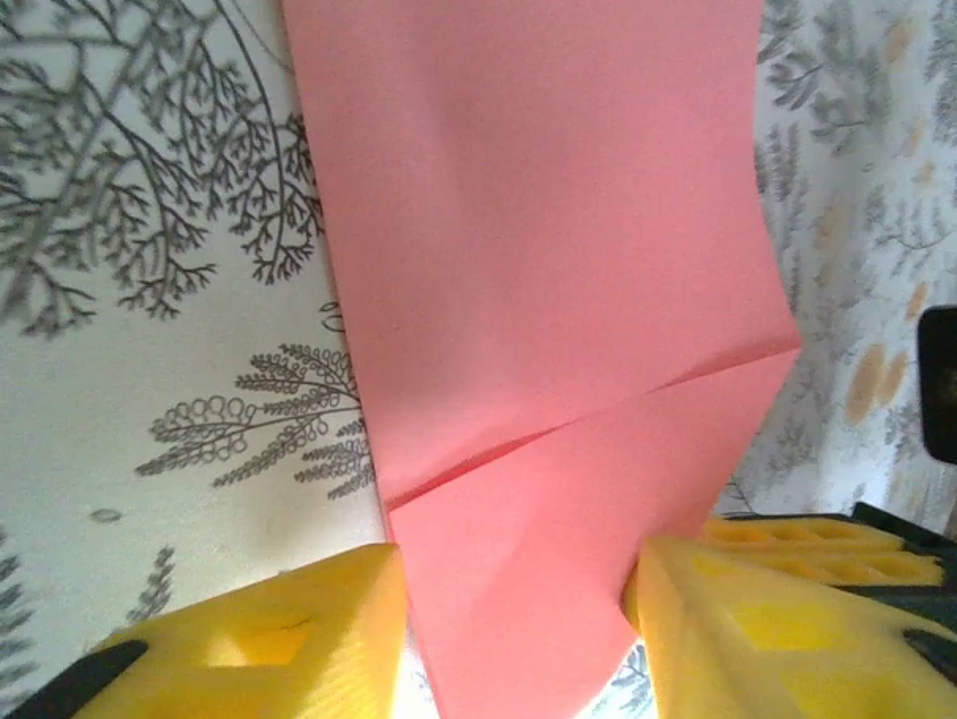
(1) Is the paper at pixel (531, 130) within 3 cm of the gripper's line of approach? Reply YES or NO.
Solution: NO
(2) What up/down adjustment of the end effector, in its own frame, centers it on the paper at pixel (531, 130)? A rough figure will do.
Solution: Up 6 cm
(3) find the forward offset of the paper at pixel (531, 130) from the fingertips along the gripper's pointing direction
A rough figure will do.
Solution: Approximately 4 cm
